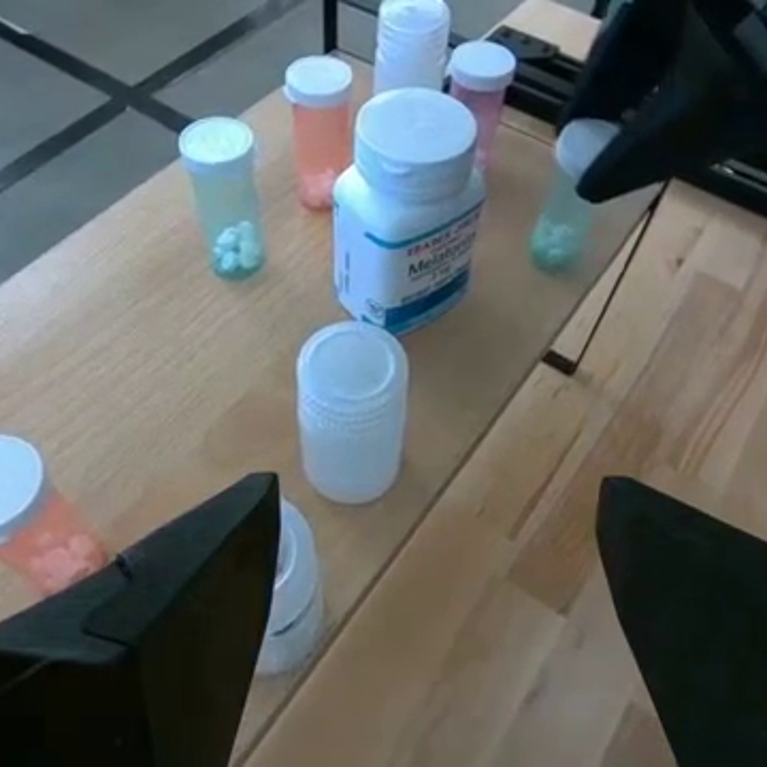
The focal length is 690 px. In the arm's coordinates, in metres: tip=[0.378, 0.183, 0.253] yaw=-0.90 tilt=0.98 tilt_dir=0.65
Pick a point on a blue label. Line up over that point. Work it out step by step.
Blue label: pixel (435, 271)
Spot straight below the gripper: (393, 759)
Error right in the picture ≈ 0.009 m
Error up in the picture ≈ 0.136 m
Picture right, in the arm's axes = (cos(yaw), sin(yaw)) = (cos(-0.90), sin(-0.90)) = (0.622, -0.783)
Picture up, in the arm's axes = (-sin(yaw), cos(yaw)) = (0.783, 0.622)
Move = error right * picture right + error up * picture up = 0.009 * (0.622, -0.783) + 0.136 * (0.783, 0.622) = (0.112, 0.078) m
Target = tip + move = (0.378, 0.183) + (0.112, 0.078) = (0.490, 0.261) m
Distance to move = sqrt(0.112^2 + 0.078^2) = 0.136 m
Lined up already (within 0.02 m)? 0.136 >= 0.02, so no
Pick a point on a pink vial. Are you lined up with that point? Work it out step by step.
Pink vial: pixel (13, 512)
Spot straight below the gripper: (393, 759)
Error right in the picture ≈ -0.100 m
Error up in the picture ≈ 0.024 m
Picture right, in the arm's axes = (cos(yaw), sin(yaw)) = (cos(-0.90), sin(-0.90)) = (0.622, -0.783)
Picture up, in the arm's axes = (-sin(yaw), cos(yaw)) = (0.783, 0.622)
Move = error right * picture right + error up * picture up = -0.100 * (0.622, -0.783) + 0.024 * (0.783, 0.622) = (-0.043, 0.093) m
Target = tip + move = (0.378, 0.183) + (-0.043, 0.093) = (0.335, 0.276) m
Distance to move = sqrt((-0.043)^2 + 0.093^2) = 0.102 m
Lined up (within 0.02 m)? 0.102 >= 0.02, so no
